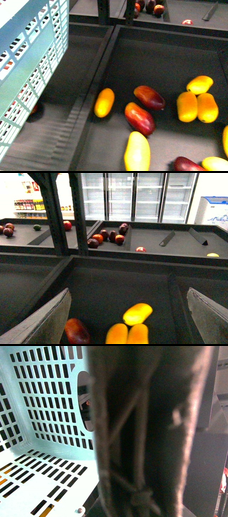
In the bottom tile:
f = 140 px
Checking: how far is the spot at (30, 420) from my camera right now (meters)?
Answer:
0.307
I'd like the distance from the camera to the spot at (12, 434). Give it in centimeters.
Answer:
29.9
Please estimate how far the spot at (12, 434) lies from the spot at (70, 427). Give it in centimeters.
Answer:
13.4
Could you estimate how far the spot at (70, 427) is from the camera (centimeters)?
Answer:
27.7
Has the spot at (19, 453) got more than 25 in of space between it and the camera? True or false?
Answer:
false
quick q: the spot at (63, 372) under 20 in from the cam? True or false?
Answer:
true
